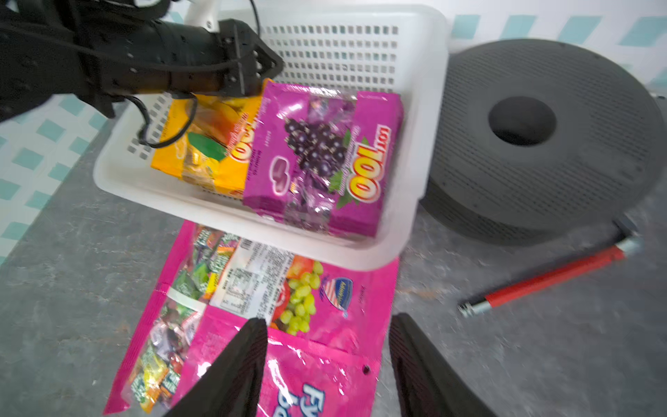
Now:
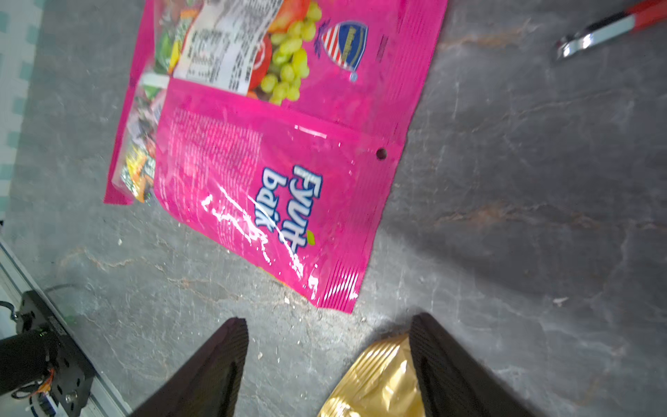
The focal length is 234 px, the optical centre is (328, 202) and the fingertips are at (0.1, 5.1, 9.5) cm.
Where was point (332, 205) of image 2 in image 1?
out of view
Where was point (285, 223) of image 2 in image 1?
out of view
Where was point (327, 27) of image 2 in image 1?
[327, 280]
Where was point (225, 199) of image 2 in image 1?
out of view
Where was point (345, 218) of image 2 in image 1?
out of view
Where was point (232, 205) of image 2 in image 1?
out of view
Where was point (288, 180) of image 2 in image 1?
[299, 398]
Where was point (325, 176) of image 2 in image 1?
[326, 391]
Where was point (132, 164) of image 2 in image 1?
[150, 375]
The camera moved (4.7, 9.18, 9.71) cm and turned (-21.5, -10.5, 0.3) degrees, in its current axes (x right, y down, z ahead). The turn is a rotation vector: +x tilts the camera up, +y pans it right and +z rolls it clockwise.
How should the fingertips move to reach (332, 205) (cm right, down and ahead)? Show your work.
In image 1: out of view, so can't triangulate
Depth ≈ 16.5 cm
Right of the camera = (x − centre x) × depth ÷ focal length = (332 − 328) × 16.5 ÷ 234 = 0.3 cm
Down from the camera = (y − centre y) × depth ÷ focal length = (205 − 202) × 16.5 ÷ 234 = 0.2 cm
Offset = (right, down, depth) − fingertips = (0.3, 0.2, 16.5) − (0.1, 5.1, 9.5) = (0.2, -4.9, 7.0) cm
Is that point where the fingertips would close? no
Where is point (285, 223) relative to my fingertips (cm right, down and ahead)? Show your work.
In image 1: out of view, so can't triangulate
Depth ≈ 16.5 cm
Right of the camera = (x − centre x) × depth ÷ focal length = (285 − 328) × 16.5 ÷ 234 = -3.0 cm
Down from the camera = (y − centre y) × depth ÷ focal length = (223 − 202) × 16.5 ÷ 234 = 1.5 cm
Offset = (right, down, depth) − fingertips = (-3.0, 1.5, 16.5) − (0.1, 5.1, 9.5) = (-3.1, -3.6, 7.0) cm
Is that point where the fingertips would close? no
